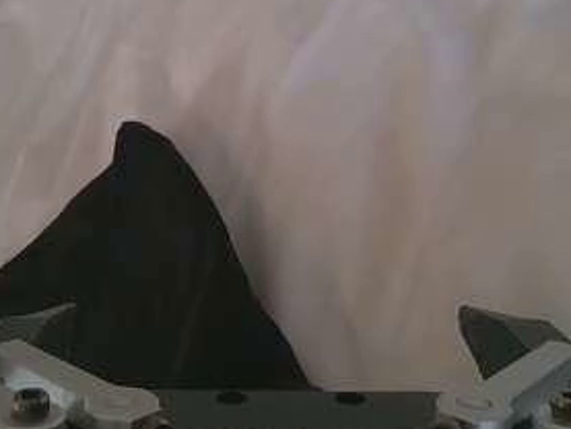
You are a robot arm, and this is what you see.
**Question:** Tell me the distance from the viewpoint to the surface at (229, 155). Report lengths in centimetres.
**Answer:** 36.7

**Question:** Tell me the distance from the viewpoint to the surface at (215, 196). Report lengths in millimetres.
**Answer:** 358

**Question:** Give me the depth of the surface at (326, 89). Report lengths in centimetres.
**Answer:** 34.3

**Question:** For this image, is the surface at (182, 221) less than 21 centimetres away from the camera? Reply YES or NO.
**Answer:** NO

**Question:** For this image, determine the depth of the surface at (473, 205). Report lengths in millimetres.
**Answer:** 264

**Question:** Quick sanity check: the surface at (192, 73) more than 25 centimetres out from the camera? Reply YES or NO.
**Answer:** YES

